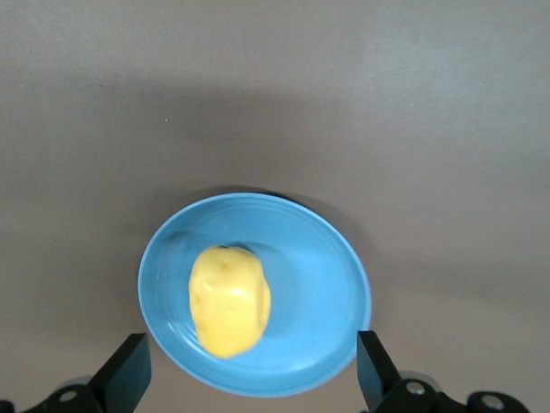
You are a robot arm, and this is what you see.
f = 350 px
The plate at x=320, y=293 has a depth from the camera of 30.8 cm.
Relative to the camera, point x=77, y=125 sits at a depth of 29.8 cm.
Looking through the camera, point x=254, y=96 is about 27.3 cm away.
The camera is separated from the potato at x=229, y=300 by 26.5 cm.
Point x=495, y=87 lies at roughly 25.0 cm from the camera.
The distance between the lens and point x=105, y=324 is 36.0 cm.
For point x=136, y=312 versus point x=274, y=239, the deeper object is point x=136, y=312.
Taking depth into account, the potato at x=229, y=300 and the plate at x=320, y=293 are 8.6 cm apart.
